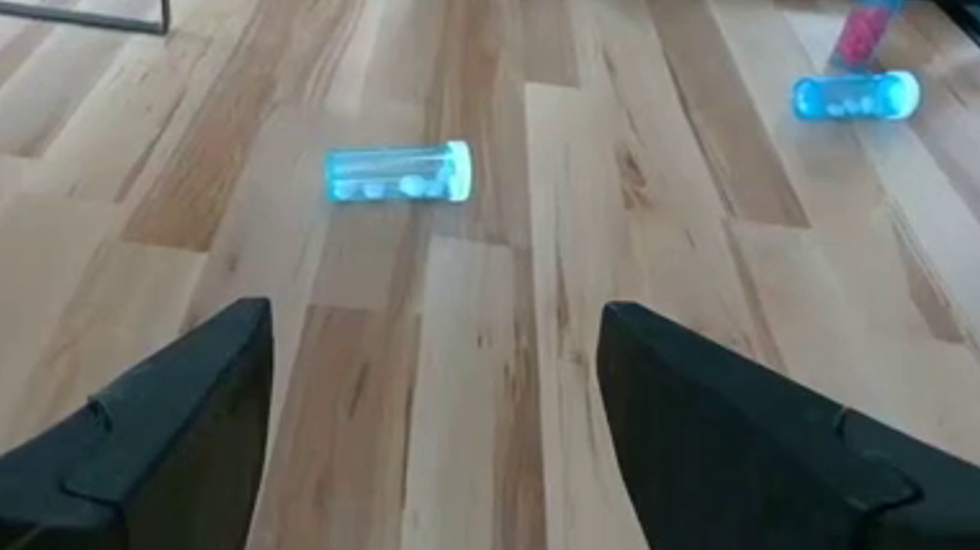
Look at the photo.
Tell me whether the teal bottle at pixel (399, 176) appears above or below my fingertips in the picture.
Above.
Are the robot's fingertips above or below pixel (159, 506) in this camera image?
Above.
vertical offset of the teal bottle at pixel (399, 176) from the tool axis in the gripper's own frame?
Down by 0.063 m.
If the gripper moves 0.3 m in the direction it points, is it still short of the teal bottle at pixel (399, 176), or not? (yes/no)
No.
